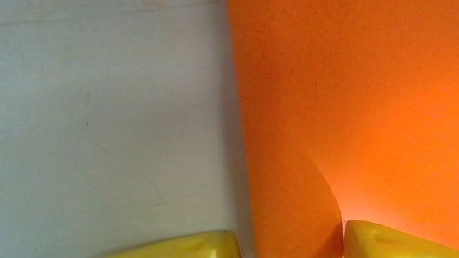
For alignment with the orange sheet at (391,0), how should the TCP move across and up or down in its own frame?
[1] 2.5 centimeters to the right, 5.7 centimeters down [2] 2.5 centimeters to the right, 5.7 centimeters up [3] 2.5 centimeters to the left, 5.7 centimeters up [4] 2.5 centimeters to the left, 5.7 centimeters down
2

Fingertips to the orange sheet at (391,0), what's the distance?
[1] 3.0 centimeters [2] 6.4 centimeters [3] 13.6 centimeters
2

